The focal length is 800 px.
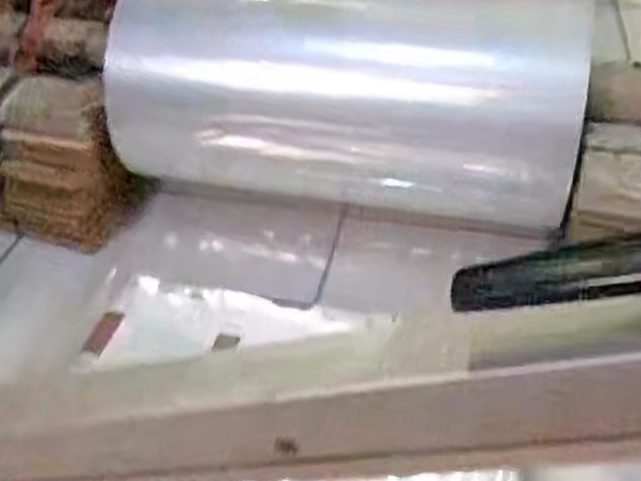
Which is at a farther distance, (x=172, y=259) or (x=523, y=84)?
(x=172, y=259)

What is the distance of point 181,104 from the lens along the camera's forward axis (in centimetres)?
68.3

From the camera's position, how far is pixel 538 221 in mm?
675

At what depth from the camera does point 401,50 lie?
63.1 centimetres

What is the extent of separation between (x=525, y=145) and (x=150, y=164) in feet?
1.039

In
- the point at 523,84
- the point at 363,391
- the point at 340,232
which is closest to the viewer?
the point at 363,391

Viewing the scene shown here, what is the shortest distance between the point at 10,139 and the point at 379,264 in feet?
1.167

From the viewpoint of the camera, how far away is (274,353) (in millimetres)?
281

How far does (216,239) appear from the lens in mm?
761

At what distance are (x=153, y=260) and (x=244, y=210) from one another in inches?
4.02

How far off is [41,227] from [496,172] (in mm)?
415

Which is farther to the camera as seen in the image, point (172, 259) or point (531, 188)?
point (172, 259)

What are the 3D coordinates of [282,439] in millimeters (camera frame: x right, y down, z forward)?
(-13, 66, 272)

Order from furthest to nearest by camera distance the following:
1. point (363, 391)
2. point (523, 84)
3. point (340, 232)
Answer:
point (340, 232) > point (523, 84) > point (363, 391)

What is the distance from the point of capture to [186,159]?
69.0 centimetres

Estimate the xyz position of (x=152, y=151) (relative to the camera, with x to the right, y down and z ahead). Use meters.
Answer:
(-0.147, -0.078, 0.692)

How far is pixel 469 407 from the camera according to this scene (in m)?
0.243

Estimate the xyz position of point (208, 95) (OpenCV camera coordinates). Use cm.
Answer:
(-9.6, -12.4, 67.8)

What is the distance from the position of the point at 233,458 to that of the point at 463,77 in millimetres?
420

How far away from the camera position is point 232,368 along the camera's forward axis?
28.3 centimetres

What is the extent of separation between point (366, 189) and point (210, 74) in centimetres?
16.4

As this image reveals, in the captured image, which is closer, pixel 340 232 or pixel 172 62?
pixel 172 62

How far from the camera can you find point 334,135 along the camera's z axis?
65.5 centimetres
